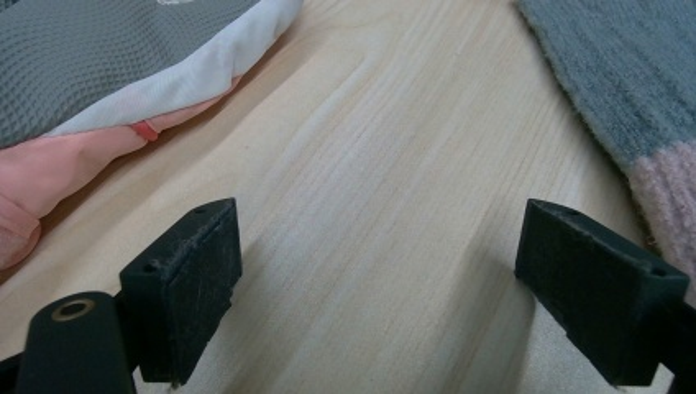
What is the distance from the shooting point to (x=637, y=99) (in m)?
0.120

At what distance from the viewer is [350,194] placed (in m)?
0.115

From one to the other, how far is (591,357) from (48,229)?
0.147 m

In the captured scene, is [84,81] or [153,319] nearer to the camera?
[153,319]

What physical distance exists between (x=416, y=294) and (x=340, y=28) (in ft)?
0.380

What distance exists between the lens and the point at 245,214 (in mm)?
111

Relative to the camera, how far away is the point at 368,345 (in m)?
0.094

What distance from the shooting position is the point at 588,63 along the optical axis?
0.440 feet

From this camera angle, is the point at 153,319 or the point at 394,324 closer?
the point at 153,319

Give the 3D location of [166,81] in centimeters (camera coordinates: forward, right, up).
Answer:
(10.9, -5.6, 3.6)

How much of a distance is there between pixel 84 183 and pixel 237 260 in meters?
0.057

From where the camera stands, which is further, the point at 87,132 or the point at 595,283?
the point at 87,132

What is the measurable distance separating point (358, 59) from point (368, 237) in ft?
0.253

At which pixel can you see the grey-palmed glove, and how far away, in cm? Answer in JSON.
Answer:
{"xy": [123, 66], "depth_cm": 10.4}

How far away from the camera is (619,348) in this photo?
0.063 metres

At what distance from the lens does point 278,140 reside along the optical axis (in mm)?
125

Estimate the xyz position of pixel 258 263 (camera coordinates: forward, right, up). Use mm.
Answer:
(104, -26, -19)

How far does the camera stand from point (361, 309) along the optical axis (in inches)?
3.87
